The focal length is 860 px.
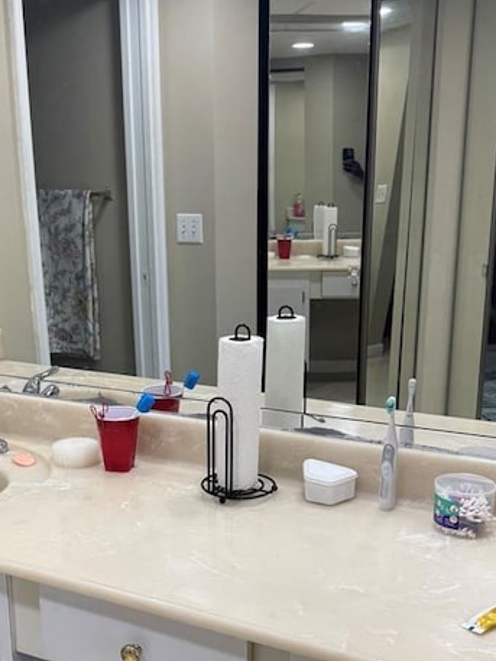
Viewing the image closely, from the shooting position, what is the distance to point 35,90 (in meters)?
1.90

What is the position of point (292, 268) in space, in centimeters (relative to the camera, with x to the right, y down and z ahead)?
(8, -11, 164)

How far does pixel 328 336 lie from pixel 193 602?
0.64 meters

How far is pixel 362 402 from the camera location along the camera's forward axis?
1665 millimetres

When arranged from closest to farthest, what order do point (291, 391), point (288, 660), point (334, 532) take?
point (288, 660), point (334, 532), point (291, 391)

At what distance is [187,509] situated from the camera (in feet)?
4.98

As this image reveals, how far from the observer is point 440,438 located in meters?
1.60

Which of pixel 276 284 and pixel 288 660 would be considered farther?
pixel 276 284

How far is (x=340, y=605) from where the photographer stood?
3.93 feet

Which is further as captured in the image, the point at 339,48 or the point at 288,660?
the point at 339,48

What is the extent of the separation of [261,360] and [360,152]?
1.30 ft

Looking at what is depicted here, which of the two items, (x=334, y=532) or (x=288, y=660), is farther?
(x=334, y=532)

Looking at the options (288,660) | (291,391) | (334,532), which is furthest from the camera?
(291,391)

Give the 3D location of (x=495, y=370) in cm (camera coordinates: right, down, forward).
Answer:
(43, 7, 155)

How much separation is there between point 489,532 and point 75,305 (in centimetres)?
100

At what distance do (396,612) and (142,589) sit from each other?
36 cm

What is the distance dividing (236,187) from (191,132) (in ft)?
0.50

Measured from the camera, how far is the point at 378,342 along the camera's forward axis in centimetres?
163

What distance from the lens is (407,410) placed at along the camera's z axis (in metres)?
1.62

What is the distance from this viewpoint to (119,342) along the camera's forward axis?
1885mm

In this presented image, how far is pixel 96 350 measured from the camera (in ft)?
6.30

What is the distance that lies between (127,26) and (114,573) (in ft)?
3.52

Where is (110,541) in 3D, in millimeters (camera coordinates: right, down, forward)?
(-226, 349, 1384)
